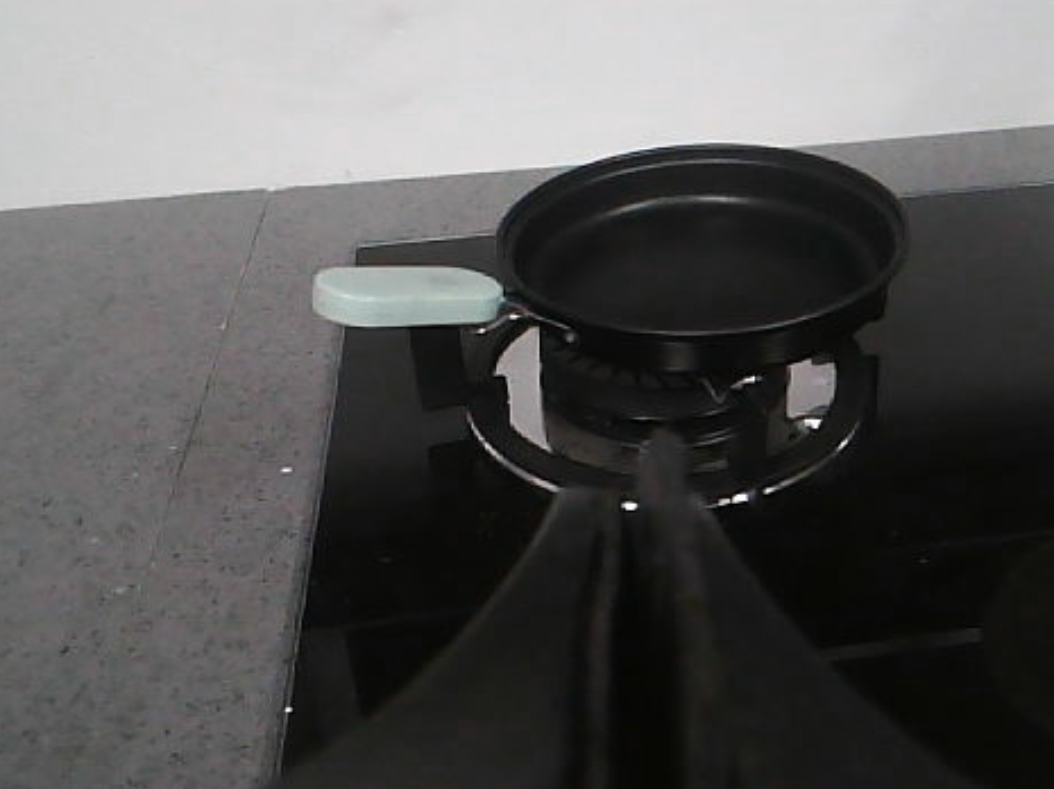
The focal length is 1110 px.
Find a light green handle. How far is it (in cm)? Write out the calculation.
Position in the image: (370, 298)
Opposite edges: (313, 299), (501, 293)
Apparent span = sqrt((501 - 313)^2 + (299 - 293)^2) = 188 px
Actual span ≈ 6.3 cm
Distance from the camera = focal length * actual span / apparent span = 1110 * 6.3 / 188 = 37.2 cm
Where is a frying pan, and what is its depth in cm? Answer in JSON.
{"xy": [697, 255], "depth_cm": 49.5}
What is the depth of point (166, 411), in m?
0.503
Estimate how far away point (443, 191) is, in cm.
70.0
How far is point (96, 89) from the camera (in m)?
0.662
